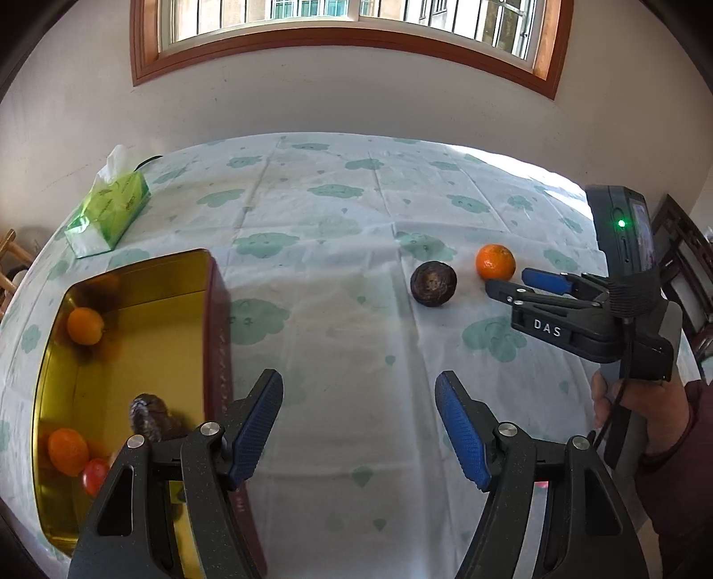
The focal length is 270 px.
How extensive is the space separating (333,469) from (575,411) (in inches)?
8.04

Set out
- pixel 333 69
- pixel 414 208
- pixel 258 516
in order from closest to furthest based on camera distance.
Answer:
pixel 258 516, pixel 414 208, pixel 333 69

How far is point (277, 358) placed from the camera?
187mm

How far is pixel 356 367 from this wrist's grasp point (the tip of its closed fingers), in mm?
59

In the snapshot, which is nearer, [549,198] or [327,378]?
[327,378]

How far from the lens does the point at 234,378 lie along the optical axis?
17.4cm

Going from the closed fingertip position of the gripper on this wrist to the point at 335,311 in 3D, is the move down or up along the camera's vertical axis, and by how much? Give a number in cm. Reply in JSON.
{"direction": "up", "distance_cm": 2.7}

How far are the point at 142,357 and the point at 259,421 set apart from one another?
16.7 cm

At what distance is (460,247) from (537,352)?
5.44 inches

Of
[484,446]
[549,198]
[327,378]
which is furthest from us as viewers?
[549,198]

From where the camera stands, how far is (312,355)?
19.1cm

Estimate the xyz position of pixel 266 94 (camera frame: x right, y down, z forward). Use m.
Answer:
(-0.284, -0.644, 0.639)

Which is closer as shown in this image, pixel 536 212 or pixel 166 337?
pixel 166 337

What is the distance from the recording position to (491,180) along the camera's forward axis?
41.9 centimetres

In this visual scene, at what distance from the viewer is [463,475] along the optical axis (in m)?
0.14

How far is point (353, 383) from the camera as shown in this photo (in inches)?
7.09

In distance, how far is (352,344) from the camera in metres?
0.20

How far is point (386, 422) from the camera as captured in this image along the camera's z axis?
16.5cm

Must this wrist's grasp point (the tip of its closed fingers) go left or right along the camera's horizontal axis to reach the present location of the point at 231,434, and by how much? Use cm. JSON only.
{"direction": "left", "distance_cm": 3.8}

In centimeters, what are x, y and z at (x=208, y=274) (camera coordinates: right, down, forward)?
(-10.1, -1.9, 16.7)

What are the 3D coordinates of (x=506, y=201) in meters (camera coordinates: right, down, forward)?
(0.237, -0.159, 0.372)

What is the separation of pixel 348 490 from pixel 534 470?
12.0cm

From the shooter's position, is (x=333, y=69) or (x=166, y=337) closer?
(x=166, y=337)

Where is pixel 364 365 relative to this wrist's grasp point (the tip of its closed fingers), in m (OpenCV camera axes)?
(0.005, 0.010, 0.059)

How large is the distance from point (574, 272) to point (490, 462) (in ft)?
1.14

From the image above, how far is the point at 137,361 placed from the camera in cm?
16.8
